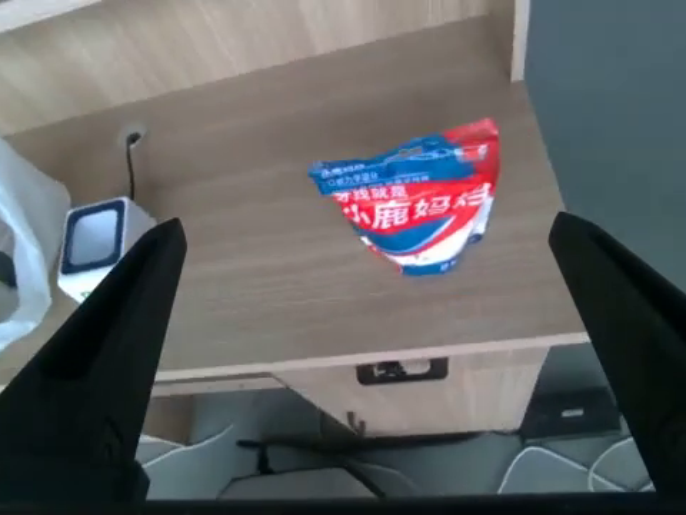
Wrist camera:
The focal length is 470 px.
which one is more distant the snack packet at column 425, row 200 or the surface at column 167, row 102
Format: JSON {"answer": "surface at column 167, row 102"}
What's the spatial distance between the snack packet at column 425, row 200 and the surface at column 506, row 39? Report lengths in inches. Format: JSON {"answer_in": 12.1}
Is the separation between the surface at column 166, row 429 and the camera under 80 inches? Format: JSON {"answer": true}
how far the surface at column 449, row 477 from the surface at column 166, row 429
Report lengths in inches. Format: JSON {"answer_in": 26.8}
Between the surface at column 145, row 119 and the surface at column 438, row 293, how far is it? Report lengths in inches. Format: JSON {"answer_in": 22.1}
